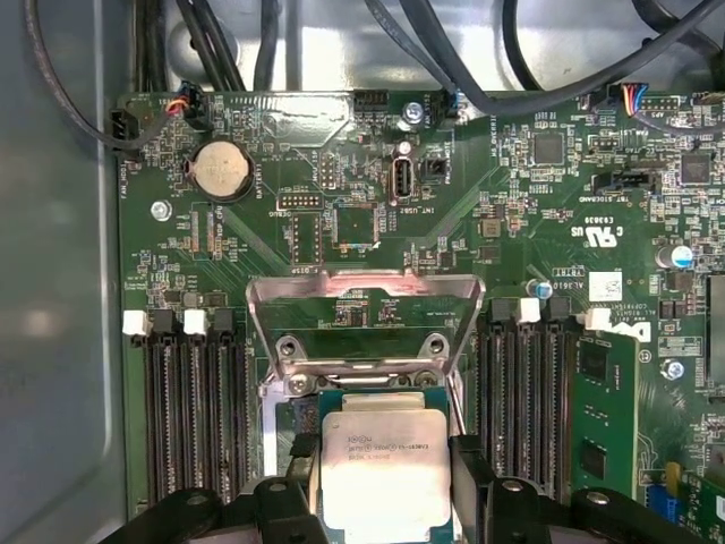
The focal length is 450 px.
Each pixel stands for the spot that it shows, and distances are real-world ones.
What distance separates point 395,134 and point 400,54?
0.126ft

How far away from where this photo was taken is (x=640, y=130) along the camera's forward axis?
17.2 cm

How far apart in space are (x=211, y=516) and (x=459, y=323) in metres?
0.11

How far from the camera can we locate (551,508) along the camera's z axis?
0.11 metres

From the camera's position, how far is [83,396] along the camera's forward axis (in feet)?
0.48

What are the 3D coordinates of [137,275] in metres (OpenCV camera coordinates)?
(-0.083, 0.000, 0.168)

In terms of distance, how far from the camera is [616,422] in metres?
0.15

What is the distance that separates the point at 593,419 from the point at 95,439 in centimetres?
17.3

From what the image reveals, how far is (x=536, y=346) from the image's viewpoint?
0.17m

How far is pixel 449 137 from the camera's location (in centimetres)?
17.0

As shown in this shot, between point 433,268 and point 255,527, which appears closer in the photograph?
point 255,527

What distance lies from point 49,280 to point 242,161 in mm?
72

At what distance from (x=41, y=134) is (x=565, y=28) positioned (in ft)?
0.64

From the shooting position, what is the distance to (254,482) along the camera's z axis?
12.0cm

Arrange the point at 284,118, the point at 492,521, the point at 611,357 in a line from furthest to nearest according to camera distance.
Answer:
the point at 284,118 → the point at 611,357 → the point at 492,521

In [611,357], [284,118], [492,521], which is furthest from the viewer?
[284,118]

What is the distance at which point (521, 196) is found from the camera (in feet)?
0.56

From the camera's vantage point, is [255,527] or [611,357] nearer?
[255,527]

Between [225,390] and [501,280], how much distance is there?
0.11m

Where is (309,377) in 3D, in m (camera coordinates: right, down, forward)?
(-0.018, 0.037, 0.165)

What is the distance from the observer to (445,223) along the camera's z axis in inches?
6.71

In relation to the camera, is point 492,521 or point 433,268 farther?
point 433,268

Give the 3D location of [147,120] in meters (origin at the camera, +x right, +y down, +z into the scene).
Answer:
(-0.079, -0.058, 0.166)
